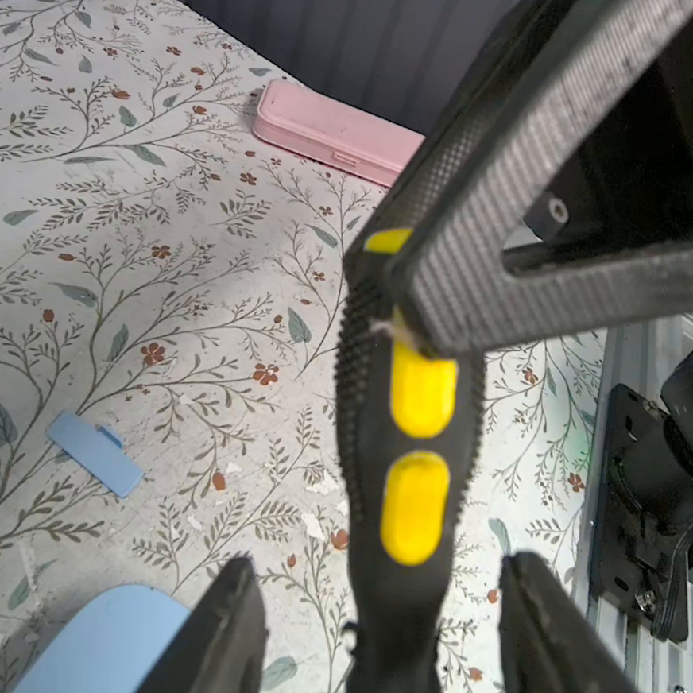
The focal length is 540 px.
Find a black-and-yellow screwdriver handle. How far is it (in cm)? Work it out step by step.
Position in the image: (395, 508)
Edge pixels: (346, 485), (466, 485)
Size in the image = 466 - 346 = 120 px
True size ~ 1.6 cm
Distance from the camera = focal length * true size / size in the image = 540 * 1.6 / 120 = 7.2 cm
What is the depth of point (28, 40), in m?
0.51
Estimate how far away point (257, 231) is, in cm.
46.0
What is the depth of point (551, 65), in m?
0.07
